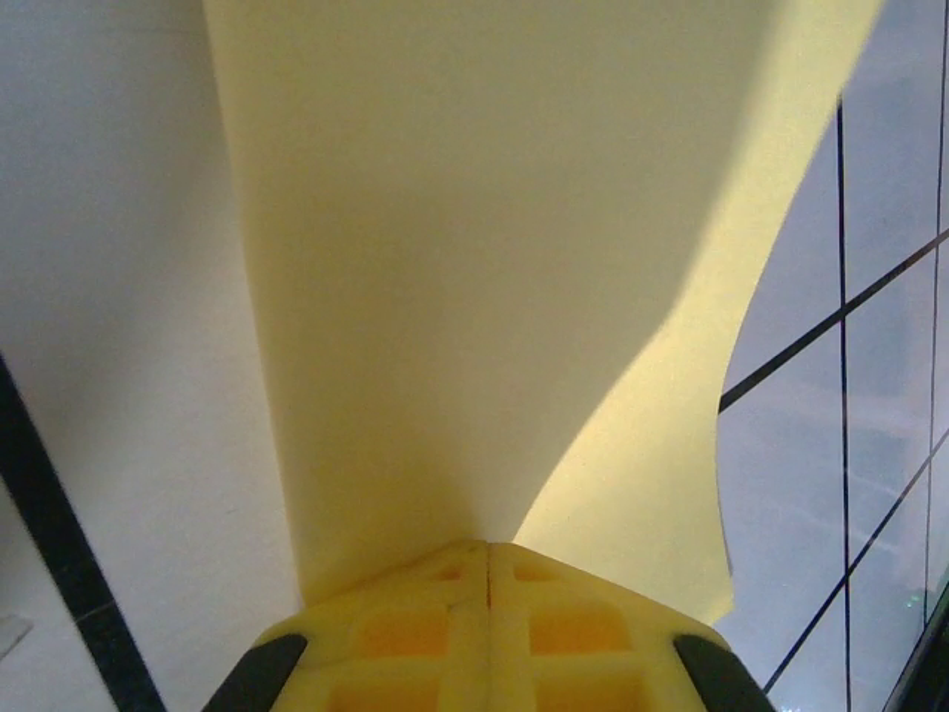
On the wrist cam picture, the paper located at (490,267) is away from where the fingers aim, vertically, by 5 cm up.
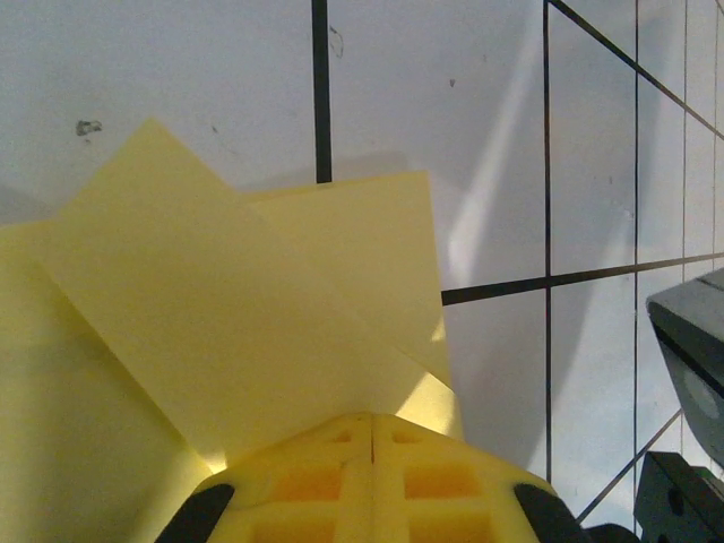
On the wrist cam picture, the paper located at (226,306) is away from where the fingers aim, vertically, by 3 cm up.
